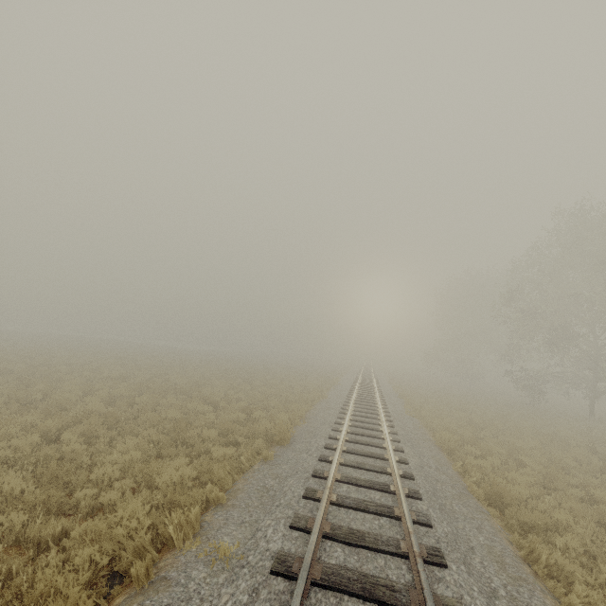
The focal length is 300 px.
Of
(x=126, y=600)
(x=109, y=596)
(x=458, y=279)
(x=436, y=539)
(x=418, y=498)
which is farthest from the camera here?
(x=458, y=279)

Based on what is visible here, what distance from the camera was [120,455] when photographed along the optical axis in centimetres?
793

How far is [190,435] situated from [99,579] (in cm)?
527

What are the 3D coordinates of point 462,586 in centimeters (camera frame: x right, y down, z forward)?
(224, 399, 426)

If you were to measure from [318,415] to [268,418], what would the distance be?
2.74 m

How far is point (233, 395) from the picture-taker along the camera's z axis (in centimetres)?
1688

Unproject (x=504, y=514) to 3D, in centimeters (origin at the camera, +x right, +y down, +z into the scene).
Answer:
(519, 546, 782)

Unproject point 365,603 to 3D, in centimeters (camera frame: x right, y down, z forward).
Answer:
(78, 376, 379)

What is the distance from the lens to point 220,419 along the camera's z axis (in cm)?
1251

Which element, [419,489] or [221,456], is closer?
[419,489]

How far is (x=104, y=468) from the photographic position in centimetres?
672

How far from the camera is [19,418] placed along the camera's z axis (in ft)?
29.9

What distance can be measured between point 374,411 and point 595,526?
9456 mm

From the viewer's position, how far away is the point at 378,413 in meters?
15.4

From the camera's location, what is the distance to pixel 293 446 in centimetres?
966

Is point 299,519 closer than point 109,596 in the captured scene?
No

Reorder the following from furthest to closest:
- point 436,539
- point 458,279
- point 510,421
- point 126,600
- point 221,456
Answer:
point 458,279, point 510,421, point 221,456, point 436,539, point 126,600

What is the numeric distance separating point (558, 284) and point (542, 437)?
52.3 feet

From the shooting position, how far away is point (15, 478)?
6070 mm

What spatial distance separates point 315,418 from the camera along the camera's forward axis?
13.8m

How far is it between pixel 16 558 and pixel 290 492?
14.3 ft

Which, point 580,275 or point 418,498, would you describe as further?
point 580,275
